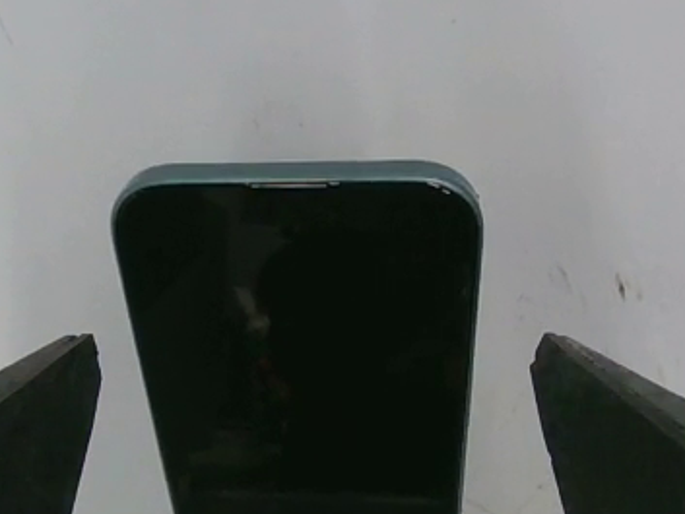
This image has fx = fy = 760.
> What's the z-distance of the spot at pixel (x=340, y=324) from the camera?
About 15.7cm
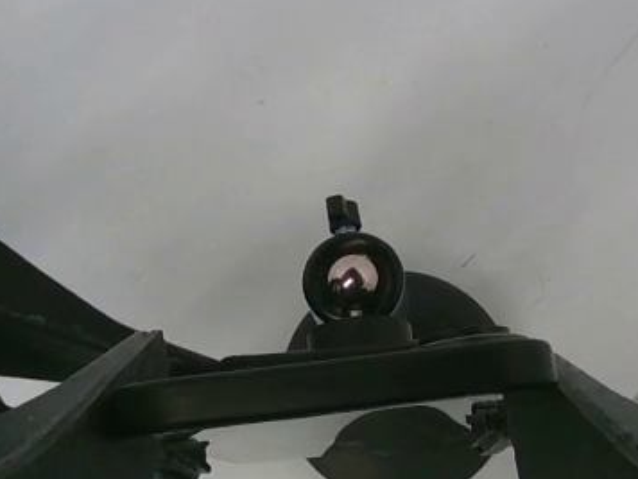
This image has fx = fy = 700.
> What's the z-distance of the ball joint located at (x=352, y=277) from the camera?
About 19.3cm
